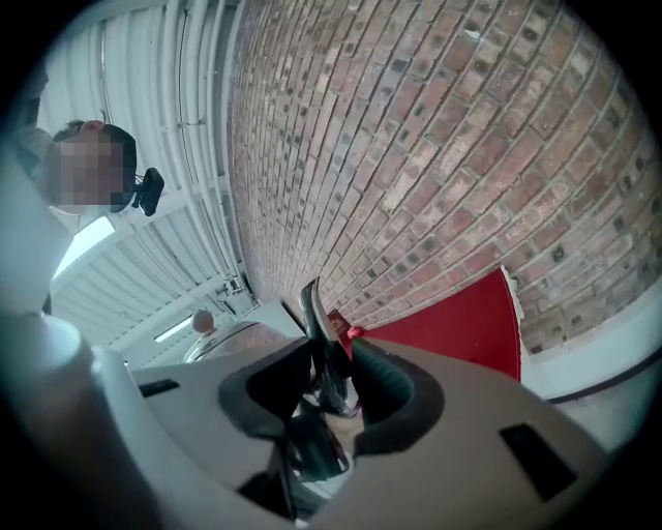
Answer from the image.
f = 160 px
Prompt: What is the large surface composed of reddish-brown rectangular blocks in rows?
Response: It is a brick wall.

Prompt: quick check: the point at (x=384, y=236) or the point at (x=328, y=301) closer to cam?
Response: The point at (x=384, y=236)

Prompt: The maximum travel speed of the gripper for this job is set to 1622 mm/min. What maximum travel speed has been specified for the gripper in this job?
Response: The specified maximum travel speed is 1622 mm/min.

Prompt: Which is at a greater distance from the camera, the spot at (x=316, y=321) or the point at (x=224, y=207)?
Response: The point at (x=224, y=207)

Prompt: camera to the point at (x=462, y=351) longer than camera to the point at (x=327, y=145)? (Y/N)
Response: N

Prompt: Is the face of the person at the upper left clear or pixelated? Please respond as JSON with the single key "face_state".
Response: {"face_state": "pixelated"}

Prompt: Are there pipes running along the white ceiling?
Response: Yes, there are.

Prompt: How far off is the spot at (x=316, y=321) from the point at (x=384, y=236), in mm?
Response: 461 mm

